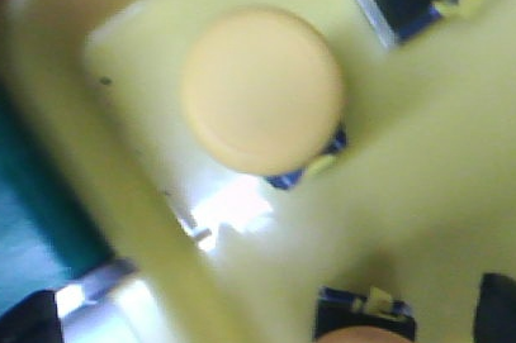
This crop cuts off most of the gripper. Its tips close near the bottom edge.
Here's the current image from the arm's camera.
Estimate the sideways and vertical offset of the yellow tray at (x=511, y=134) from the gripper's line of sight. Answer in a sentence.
That's 3.2 in to the right and 0.2 in up.
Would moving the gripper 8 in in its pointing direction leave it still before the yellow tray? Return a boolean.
False
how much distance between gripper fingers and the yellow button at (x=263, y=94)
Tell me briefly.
Close to 2.1 in.
